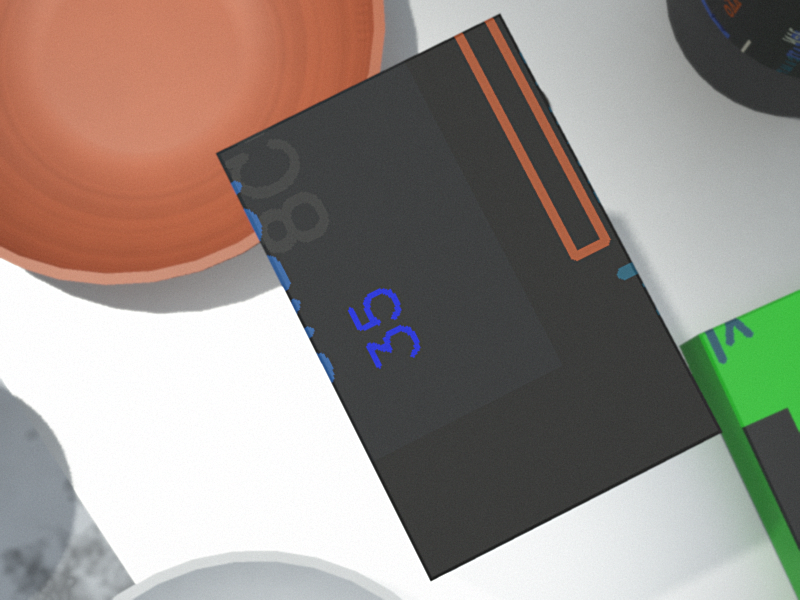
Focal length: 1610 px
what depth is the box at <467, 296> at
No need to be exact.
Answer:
approx. 310 millimeters
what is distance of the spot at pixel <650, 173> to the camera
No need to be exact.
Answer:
approx. 475 millimeters
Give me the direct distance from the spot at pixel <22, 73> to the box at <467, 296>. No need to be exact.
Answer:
approx. 217 millimeters
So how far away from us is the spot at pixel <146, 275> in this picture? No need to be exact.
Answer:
approx. 432 millimeters
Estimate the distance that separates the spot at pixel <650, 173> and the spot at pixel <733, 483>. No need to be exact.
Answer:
approx. 93 millimeters
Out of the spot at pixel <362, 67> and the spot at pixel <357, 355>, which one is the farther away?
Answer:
the spot at pixel <362, 67>
